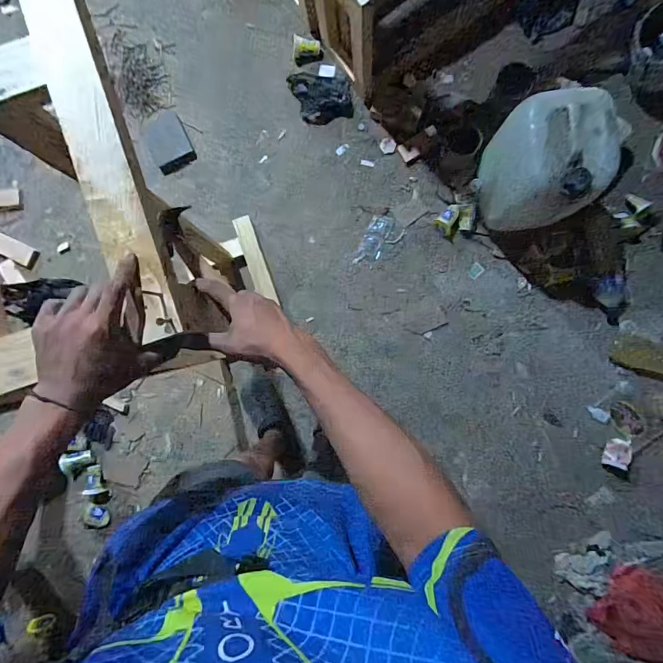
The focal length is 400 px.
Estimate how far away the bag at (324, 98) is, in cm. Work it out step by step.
Opposite edges: (287, 86), (350, 86)
True span ≈ 22.9 cm
Span in pixels = 350 - 287 = 63 px
Depth = focal length * true span / span in pixels = 400 * 22.9 / 63 = 145.4 cm
